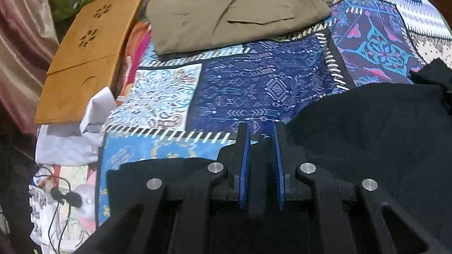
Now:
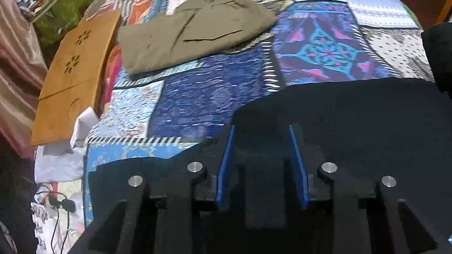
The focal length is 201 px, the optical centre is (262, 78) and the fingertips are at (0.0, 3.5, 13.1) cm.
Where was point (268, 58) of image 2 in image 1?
[328, 51]
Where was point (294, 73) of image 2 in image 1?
[358, 70]
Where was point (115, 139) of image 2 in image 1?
[142, 130]
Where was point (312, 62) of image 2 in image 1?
[371, 61]
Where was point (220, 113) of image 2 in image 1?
[276, 107]
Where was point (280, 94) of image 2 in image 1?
[357, 92]
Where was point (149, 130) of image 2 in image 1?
[188, 122]
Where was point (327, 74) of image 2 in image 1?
[388, 75]
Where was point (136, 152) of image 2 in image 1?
[171, 149]
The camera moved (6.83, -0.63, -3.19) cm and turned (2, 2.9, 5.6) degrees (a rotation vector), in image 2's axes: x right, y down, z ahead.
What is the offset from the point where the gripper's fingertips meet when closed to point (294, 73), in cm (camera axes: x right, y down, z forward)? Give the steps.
In image 1: (358, 70)
Lens distortion: too large to triangulate
Estimated depth ≈ 28.5 cm
Right of the camera = (x - centre x) * depth / focal length = (294 - 262) * 28.5 / 201 = 4.5 cm
Down from the camera = (y - centre y) * depth / focal length = (73 - 78) * 28.5 / 201 = -0.7 cm
From the fingertips = (right, down, depth) - fingertips = (4.5, -0.7, 28.5) - (0.0, 3.5, 13.1) = (4.5, -4.2, 15.4) cm
Would the fingertips close on that exact spot? no
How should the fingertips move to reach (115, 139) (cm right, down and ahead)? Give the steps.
In image 1: (142, 130)
Lens distortion: too large to triangulate
Estimated depth ≈ 22.2 cm
Right of the camera ≈ -21.2 cm
Down from the camera ≈ 8.8 cm
From the fingertips = (right, down, depth) - fingertips = (-21.2, 8.8, 22.2) - (0.0, 3.5, 13.1) = (-21.2, 5.3, 9.1) cm
Would the fingertips close on that exact spot? no
